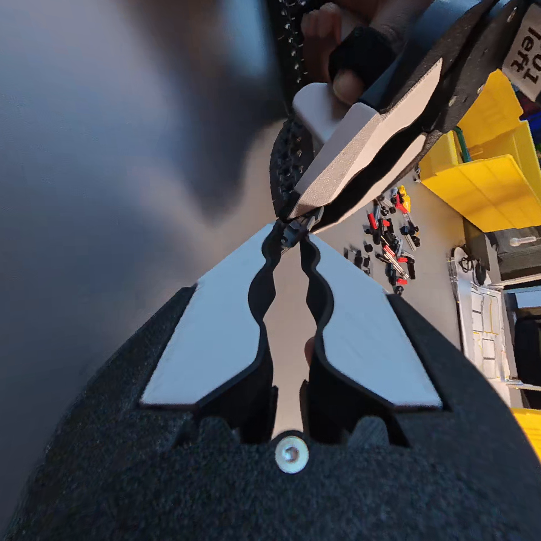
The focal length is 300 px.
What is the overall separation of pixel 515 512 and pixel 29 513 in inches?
3.03

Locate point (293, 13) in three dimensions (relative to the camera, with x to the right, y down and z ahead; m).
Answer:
(0.020, -0.205, 0.231)

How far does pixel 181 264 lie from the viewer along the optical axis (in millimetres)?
160

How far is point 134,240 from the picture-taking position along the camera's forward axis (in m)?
0.147

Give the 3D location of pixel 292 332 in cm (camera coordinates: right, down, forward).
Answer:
(1.6, 4.0, 19.8)

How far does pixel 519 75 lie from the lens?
0.516 ft

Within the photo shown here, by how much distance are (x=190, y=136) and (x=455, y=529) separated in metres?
0.190

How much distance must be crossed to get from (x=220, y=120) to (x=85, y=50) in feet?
0.237

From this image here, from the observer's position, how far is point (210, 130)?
18.6 cm

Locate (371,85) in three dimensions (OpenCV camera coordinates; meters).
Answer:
(0.047, -0.085, 0.131)

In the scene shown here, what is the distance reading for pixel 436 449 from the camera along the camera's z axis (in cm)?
5.5

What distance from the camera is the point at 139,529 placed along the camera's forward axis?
0.047 m

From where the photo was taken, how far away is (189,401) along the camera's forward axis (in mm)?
67

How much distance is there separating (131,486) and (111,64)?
7.13 inches

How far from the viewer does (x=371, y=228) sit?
283 mm

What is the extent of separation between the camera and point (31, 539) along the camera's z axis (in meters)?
0.050

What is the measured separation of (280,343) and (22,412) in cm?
11.9

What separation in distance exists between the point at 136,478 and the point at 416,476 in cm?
4.5
